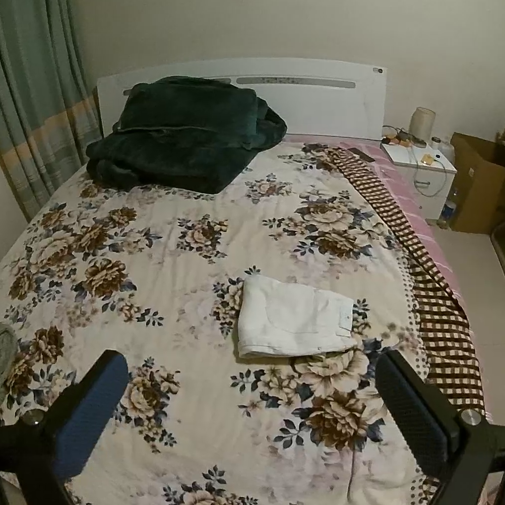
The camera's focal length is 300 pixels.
What does the white cotton pants measure across?
Answer:
Around 368 mm.
Which is at a greater distance from the camera, the floral quilted bed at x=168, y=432 or the white cotton pants?
Answer:
The white cotton pants.
